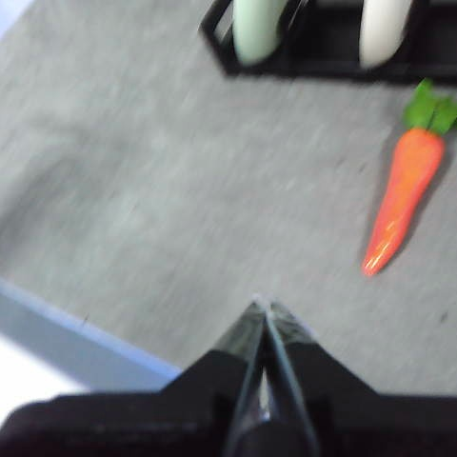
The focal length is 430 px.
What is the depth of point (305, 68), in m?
0.491
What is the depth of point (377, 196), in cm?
40.8
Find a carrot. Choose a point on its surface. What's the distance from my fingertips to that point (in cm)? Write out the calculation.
Where the fingertips would meet: at (265, 309), depth ≈ 13.4 cm
Carrot: at (430, 116), depth ≈ 38.3 cm
Ahead = object depth - fingertip depth = 38.3 - 13.4 = 24.9 cm
Right of the fingertips ≈ 14.7 cm
Down from the fingertips ≈ -12.4 cm
Straight-line distance = √(ahead² + right² + down²) = √(24.9² + 14.7² + (-12.4)²) = 31.5 cm
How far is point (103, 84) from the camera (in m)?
0.635
